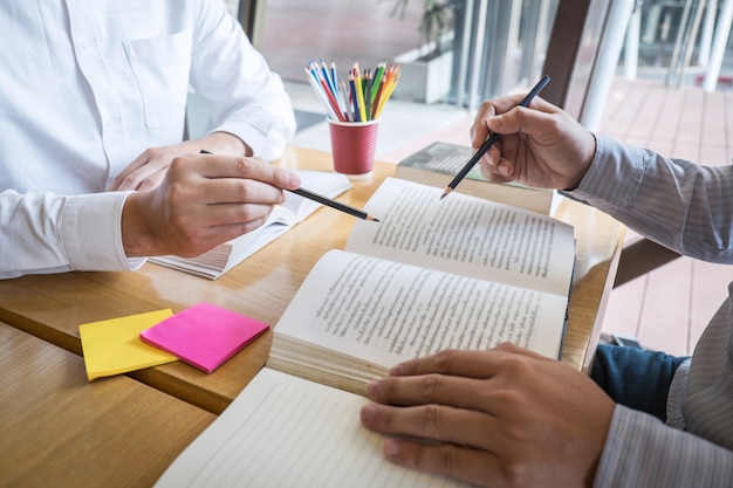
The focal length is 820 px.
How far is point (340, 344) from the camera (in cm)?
54.9
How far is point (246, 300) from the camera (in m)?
0.636
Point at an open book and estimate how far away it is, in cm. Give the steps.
Location: (426, 286)
Edges: (274, 330), (574, 244)
Size in the image = √((574 − 274)² + (330 − 244)²) = 312 px
True size ≈ 22.8 cm
Distance from the camera = focal length × true size / size in the image = 820 × 22.8 / 312 = 59.9 cm
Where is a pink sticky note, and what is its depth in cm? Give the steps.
Location: (204, 335)
Edges: (141, 338), (268, 328)
Size in the image = √((268 − 141)² + (338 − 328)²) = 127 px
True size ≈ 9.1 cm
Distance from the camera = focal length × true size / size in the image = 820 × 9.1 / 127 = 58.8 cm
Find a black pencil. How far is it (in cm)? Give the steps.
Location: (324, 200)
Edges: (200, 151), (376, 221)
Size in the image = √((376 − 200)² + (221 − 151)²) = 189 px
True size ≈ 14.5 cm
Distance from the camera = focal length × true size / size in the image = 820 × 14.5 / 189 = 62.9 cm
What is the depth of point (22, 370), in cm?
55.6
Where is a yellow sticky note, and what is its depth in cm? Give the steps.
Location: (121, 344)
Edges: (83, 354), (172, 314)
Size in the image = √((172 − 83)² + (354 − 314)²) = 98 px
True size ≈ 6.8 cm
Distance from the camera = focal length × true size / size in the image = 820 × 6.8 / 98 = 56.9 cm
